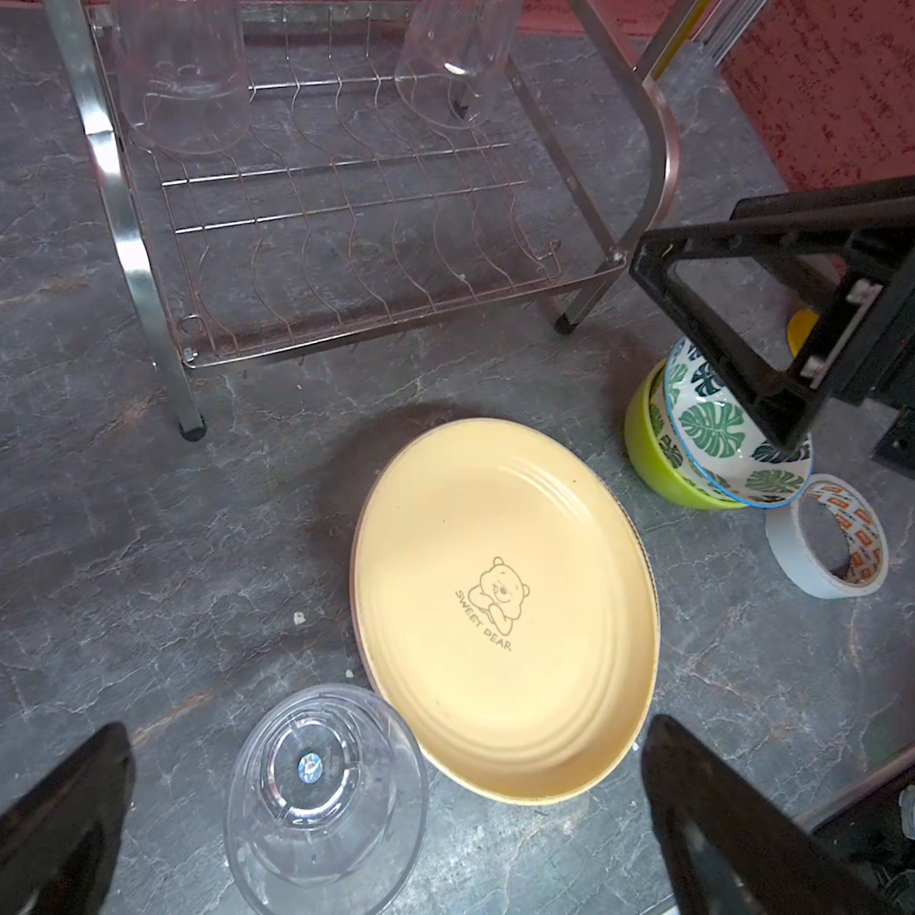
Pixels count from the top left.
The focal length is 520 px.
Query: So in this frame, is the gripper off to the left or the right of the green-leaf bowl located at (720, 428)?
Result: left
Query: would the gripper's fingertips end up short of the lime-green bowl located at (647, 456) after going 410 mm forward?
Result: no
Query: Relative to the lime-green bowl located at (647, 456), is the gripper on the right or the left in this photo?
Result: left
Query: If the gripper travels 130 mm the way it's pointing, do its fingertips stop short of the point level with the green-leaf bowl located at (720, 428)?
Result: yes
